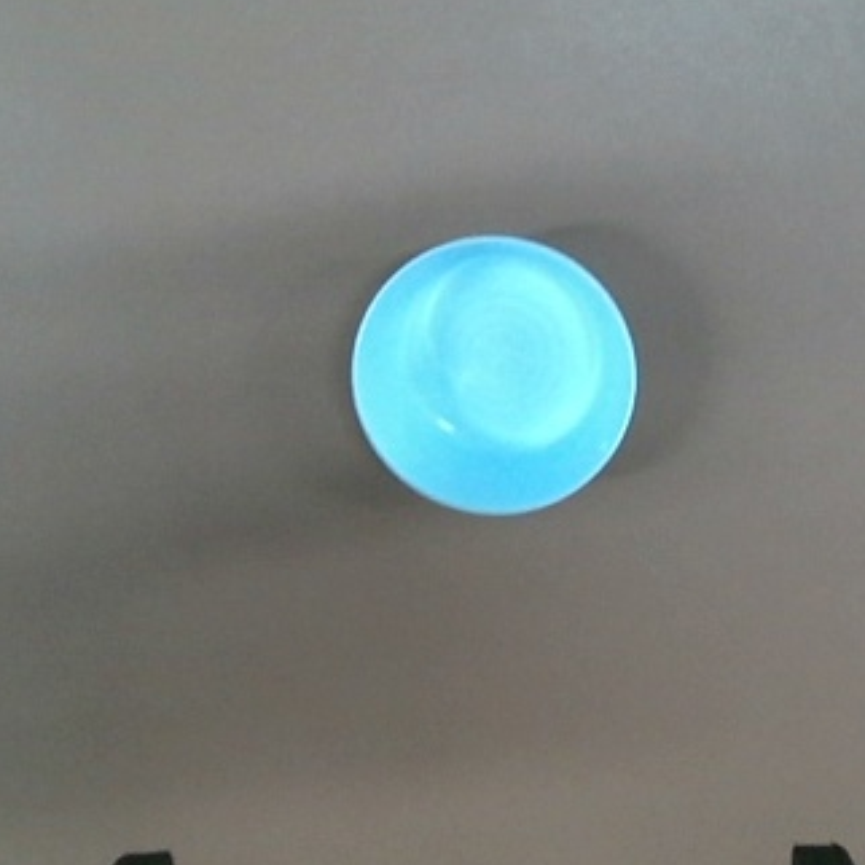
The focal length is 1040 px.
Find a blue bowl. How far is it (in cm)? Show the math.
Position in the image: (490, 361)
Edge pixels: (394, 276), (592, 474)
Apparent size = sqrt((592 - 394)**2 + (474 - 276)**2) = 280 px
Real size ~ 12.1 cm
Distance = focal length * real size / apparent size = 1040 * 12.1 / 280 = 44.9 cm
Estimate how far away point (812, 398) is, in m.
0.484
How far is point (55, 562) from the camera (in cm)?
52.7
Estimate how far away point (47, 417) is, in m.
0.500
